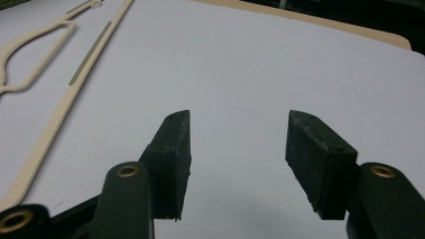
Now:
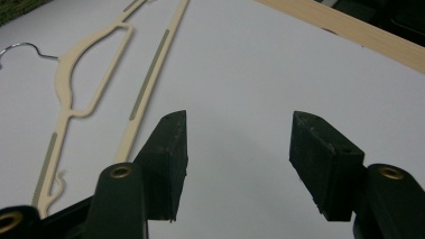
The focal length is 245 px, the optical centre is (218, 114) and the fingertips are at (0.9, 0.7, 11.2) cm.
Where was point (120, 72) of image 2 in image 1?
[61, 55]
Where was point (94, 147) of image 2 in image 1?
[28, 113]
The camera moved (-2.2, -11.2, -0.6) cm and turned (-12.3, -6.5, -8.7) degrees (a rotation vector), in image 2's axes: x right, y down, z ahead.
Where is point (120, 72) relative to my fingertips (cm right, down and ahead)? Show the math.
In image 1: (61, 55)
Lens distortion: small
With the camera's turn undone = (61, 55) rotated by (12.3, 6.5, 8.7) degrees = (101, -21)
Shift in y = -21 - 72 = -93 px
Pixels from centre = -21 - 114 = -135 px
Depth = (focal length × move down - pixels from centre × move ahead) / shift = (245 × (-11.2) - (-135) × (-0.6)) / (-93) = (-2744 - 81) / (-93) = -2825 / (-93) = 30.4 cm
Right of the camera = (x - centre x) × depth / focal length = (120 - 218) × 30.4 / 245 = -12.2 cm
Down from the camera = (y - centre y) × depth / focal length = (72 - 114) × 30.4 / 245 = -5.2 cm
Offset = (right, down, depth) - fingertips = (-12.2, -5.2, 30.4) - (0.9, 0.7, 11.2) = (-13.1, -5.9, 19.2) cm
Is that point where the fingertips would close? no
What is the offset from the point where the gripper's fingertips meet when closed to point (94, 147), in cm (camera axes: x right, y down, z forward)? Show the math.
In image 1: (28, 113)
Lens distortion: small
With the camera's turn undone = (28, 113) rotated by (12.3, 6.5, 8.7) degrees = (69, 36)
Shift in y = 36 - 147 = -111 px
Pixels from centre = 36 - 114 = -78 px
Depth = (focal length × move down - pixels from centre × move ahead) / shift = (245 × (-11.2) - (-78) × (-0.6)) / (-111) = (-2744 - 46.8) / (-111) = -2790.8 / (-111) = 25.1 cm
Right of the camera ≈ -12.8 cm
Down from the camera ≈ 3.5 cm
Offset = (right, down, depth) - fingertips = (-12.8, 3.5, 25.1) - (0.9, 0.7, 11.2) = (-13.7, 2.8, 13.9) cm
Is that point where the fingertips would close? no
